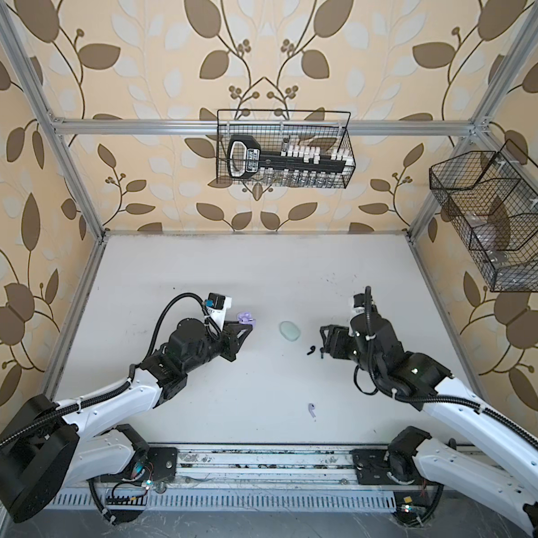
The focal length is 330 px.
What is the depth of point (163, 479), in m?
0.729
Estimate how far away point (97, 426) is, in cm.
48.3
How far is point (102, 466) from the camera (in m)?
0.575
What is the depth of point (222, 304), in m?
0.721
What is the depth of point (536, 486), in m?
0.427
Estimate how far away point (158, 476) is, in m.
0.732
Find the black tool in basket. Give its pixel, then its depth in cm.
(246, 157), 84.7 cm
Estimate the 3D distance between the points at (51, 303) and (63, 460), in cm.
65.1
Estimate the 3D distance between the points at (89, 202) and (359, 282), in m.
0.964
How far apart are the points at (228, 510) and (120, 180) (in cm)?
96.9
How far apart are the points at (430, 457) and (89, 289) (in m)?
1.006
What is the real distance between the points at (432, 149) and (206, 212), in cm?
74.8
